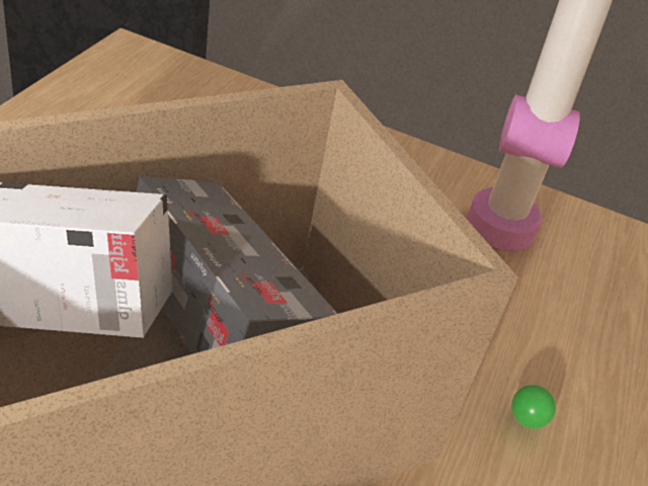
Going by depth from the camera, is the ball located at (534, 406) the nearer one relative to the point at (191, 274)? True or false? False.
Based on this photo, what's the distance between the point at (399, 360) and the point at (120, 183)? 274 mm.
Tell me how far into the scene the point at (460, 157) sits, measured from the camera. 1049 mm.
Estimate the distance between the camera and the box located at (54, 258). 525 mm.
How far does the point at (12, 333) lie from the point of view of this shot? 714 mm.
